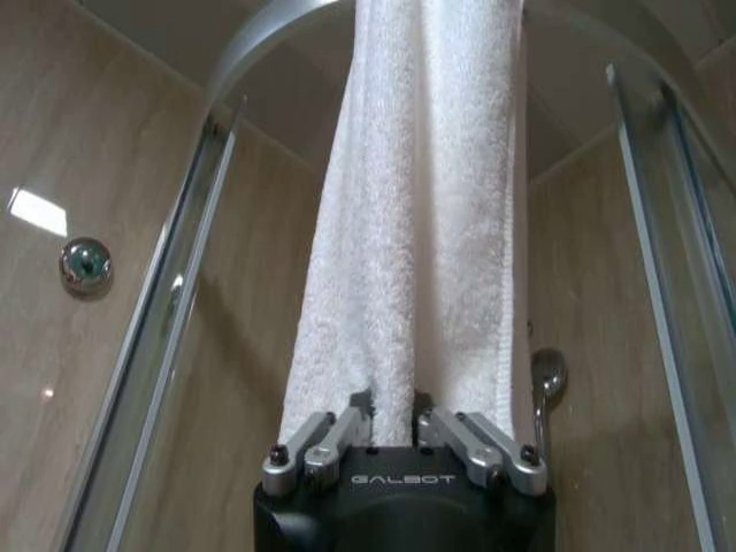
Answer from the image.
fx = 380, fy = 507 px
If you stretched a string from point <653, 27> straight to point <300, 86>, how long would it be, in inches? ~29.9 in
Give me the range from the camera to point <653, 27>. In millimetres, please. 456 mm, roughly.
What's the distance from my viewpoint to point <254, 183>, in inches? That's 40.6 in.
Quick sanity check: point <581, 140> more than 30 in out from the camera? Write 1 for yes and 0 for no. 1
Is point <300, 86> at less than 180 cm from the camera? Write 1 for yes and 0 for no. 1
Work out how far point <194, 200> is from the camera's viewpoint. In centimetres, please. Estimated at 53.6 cm.
